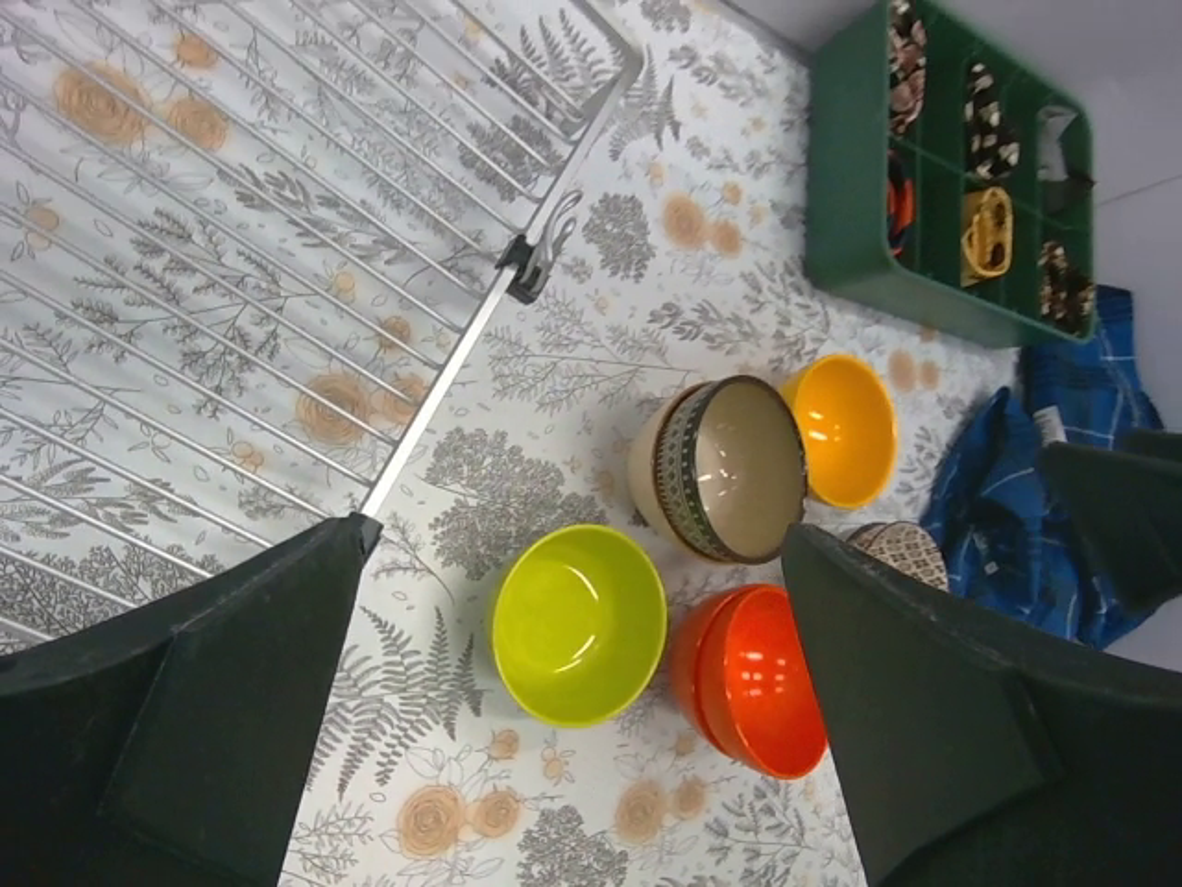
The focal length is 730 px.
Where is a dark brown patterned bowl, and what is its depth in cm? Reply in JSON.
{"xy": [728, 453], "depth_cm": 44.4}
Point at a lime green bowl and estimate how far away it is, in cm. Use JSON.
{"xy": [580, 599], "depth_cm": 45.4}
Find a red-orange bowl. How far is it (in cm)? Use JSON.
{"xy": [691, 632], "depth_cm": 44.8}
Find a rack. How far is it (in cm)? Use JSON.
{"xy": [277, 207], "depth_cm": 37.9}
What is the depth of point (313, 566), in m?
0.126
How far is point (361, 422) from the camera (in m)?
0.394
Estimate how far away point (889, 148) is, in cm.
55.6
